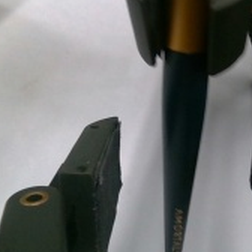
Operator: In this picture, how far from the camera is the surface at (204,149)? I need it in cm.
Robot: about 25.0 centimetres
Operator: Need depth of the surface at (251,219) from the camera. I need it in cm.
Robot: about 21.7 centimetres
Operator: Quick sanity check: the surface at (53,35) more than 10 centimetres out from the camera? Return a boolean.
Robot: true
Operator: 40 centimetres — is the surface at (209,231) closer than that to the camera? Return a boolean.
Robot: true
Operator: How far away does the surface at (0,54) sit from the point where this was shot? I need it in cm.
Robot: about 25.8 centimetres
